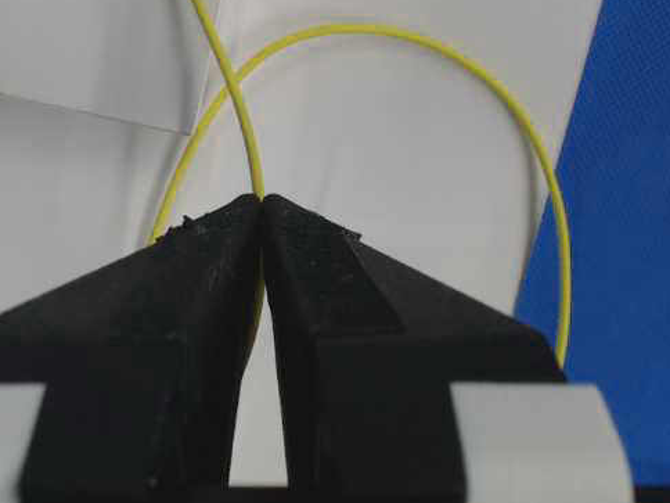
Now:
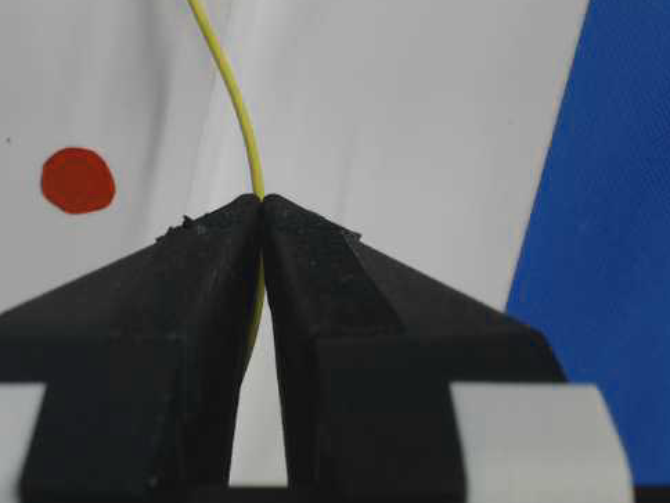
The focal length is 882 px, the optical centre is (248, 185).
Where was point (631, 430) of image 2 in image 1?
out of view
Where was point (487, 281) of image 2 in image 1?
[560, 29]
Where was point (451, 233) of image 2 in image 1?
out of view
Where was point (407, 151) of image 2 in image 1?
out of view
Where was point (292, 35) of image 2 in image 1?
out of view
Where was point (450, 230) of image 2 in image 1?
out of view
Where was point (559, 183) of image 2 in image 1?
out of view
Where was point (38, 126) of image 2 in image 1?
out of view
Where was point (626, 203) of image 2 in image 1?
out of view
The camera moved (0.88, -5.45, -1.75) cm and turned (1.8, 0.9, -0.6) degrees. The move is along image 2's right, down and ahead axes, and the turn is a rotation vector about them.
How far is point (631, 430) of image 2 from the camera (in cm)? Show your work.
Match in image 1: out of view, so can't triangulate
Depth by eye ≈ 24.3 cm
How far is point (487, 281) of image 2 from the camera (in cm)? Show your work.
Match in image 1: (560, 29)
Lens distortion: small
With the camera's turn undone = (560, 29) rotated by (-1.8, -0.9, 0.6) degrees = (544, 61)
Disparity in y = 61 - 281 = -220 px
Pixels from centre = 61 - 185 = -124 px
Depth = (focal length * move down - pixels from centre * move ahead) / disparity = (882 * (-5.45) - (-124) * (-1.75)) / (-220) = (-4806.9 - 217) / (-220) = -5023.9 / (-220) = 22.8 cm
